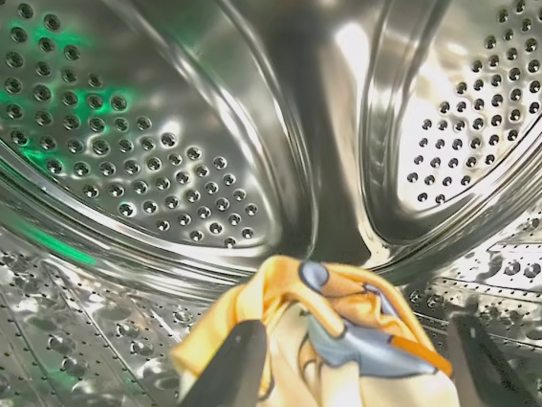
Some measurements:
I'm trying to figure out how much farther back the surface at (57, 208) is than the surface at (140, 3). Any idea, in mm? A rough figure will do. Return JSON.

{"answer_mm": 49}

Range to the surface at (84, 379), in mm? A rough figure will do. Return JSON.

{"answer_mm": 277}

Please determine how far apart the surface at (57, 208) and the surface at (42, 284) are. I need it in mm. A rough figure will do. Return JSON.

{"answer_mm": 69}

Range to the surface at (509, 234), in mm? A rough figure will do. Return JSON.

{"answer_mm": 362}

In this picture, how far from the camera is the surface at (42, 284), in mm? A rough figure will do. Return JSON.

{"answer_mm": 320}

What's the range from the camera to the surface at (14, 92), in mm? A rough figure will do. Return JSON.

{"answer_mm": 340}

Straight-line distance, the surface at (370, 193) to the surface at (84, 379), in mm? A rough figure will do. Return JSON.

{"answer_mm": 237}

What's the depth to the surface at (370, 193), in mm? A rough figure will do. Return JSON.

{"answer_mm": 380}

